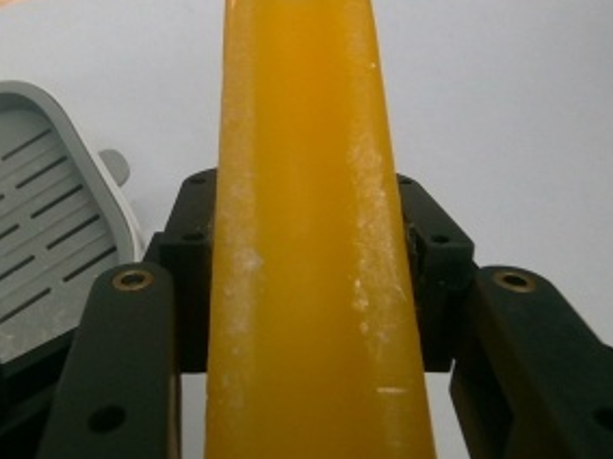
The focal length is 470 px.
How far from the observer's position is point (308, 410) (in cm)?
6.8

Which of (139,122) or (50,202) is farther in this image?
(139,122)

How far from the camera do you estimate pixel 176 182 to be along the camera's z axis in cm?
25.1

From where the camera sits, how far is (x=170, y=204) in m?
0.245

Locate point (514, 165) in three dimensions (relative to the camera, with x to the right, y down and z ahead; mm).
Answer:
(128, -40, 303)

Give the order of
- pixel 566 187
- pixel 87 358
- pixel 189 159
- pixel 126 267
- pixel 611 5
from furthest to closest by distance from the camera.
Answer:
pixel 611 5 → pixel 566 187 → pixel 189 159 → pixel 126 267 → pixel 87 358

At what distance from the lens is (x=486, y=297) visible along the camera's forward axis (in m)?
0.075

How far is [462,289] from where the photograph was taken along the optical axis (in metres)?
0.084

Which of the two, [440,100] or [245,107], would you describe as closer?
[245,107]

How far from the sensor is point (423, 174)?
28.5 cm

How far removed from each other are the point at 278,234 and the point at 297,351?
0.019 metres

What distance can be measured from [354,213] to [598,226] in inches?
10.89

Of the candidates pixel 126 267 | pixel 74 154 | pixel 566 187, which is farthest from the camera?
pixel 566 187

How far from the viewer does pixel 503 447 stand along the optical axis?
0.231ft

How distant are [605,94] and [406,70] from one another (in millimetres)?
150

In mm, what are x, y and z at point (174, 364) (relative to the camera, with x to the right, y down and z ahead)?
(-17, 18, 60)

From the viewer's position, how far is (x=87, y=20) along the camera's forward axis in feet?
0.904

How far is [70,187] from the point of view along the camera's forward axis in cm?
19.6

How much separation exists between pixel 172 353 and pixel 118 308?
1.3 centimetres

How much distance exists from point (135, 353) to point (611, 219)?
0.323 meters

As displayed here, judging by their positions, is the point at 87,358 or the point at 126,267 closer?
the point at 87,358

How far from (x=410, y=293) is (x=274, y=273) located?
0.022 m

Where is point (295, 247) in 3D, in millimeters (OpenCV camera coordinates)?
(-2, 3, 78)
